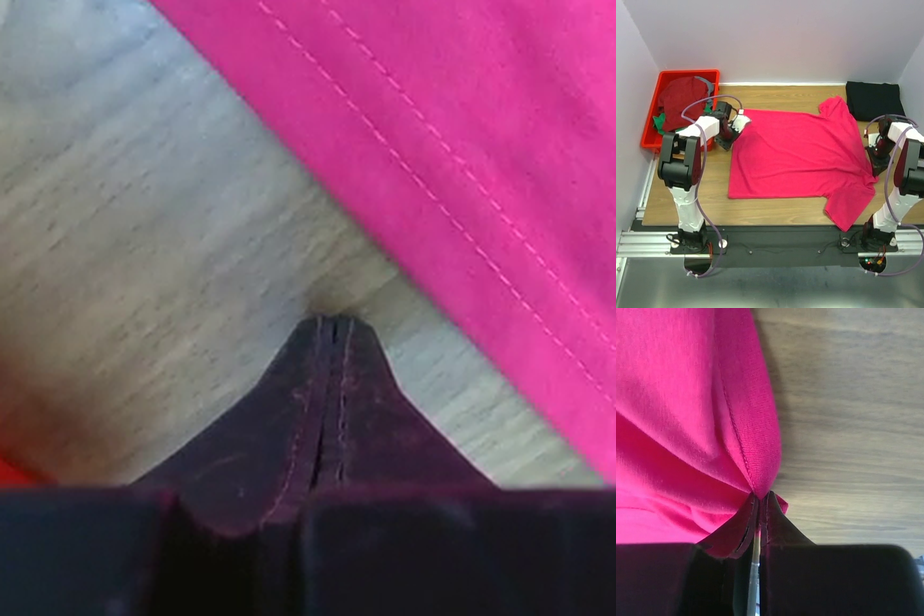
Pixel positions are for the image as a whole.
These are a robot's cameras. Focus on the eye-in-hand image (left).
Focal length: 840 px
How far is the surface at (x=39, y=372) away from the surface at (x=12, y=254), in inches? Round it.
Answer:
1 inch
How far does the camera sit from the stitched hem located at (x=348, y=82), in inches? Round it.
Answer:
5 inches
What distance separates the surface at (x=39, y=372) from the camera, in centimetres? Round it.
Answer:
16 centimetres
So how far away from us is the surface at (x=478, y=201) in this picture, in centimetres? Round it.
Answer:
13 centimetres
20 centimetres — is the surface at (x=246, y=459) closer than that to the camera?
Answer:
yes
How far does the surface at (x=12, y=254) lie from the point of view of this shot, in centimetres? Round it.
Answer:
15 centimetres
